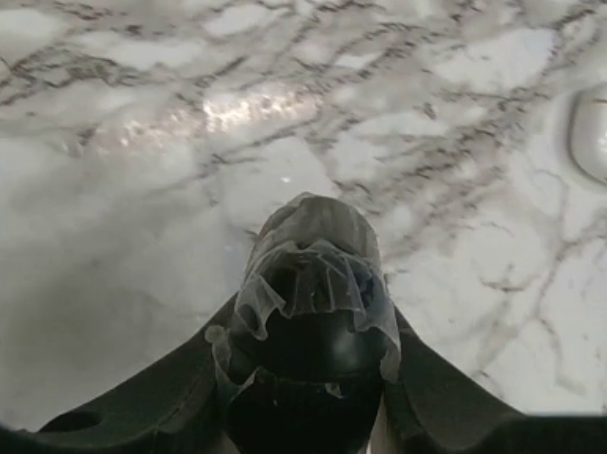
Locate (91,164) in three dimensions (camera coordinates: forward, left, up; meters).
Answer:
(0.189, 0.064, 0.019)

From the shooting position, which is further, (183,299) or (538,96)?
(538,96)

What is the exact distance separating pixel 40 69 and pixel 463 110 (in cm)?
16.3

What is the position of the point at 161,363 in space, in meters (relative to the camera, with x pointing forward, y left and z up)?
(0.099, 0.022, -0.022)

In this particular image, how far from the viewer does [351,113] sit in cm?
23.2

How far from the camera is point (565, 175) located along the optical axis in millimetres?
288

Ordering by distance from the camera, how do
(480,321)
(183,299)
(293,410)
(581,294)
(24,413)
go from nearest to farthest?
(293,410) < (24,413) < (183,299) < (480,321) < (581,294)

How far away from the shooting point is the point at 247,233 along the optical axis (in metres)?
0.21

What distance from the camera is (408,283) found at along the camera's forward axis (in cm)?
24.5

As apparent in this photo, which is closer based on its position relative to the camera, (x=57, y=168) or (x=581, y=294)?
(x=57, y=168)

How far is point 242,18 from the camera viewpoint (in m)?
0.21

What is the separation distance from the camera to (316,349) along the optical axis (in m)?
0.08

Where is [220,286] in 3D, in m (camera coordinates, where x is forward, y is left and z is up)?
(0.209, 0.028, -0.020)

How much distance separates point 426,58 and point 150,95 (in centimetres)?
11.4

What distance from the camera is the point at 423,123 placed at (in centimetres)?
24.8

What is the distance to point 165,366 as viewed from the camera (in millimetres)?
97

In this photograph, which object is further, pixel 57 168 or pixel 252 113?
pixel 252 113

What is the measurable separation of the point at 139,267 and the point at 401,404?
13.2 cm

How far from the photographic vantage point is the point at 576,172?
11.49 inches

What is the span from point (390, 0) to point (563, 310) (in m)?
0.17

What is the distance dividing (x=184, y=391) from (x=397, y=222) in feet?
0.55

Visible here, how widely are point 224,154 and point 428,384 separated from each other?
13.7cm

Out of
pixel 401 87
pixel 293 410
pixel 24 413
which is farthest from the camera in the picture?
pixel 401 87
